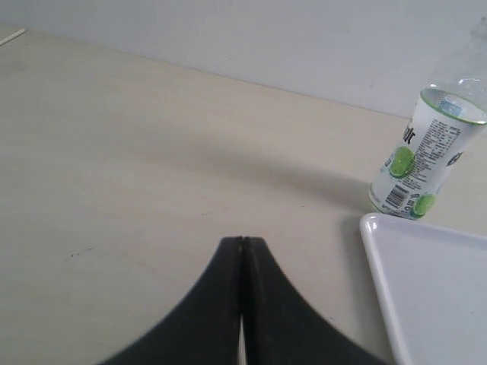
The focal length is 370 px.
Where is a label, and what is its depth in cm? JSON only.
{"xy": [406, 185], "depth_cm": 40.9}
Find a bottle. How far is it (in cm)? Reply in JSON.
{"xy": [449, 115], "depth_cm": 35.7}
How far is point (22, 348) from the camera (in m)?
0.238
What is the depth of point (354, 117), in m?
0.641
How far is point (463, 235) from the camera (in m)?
0.428
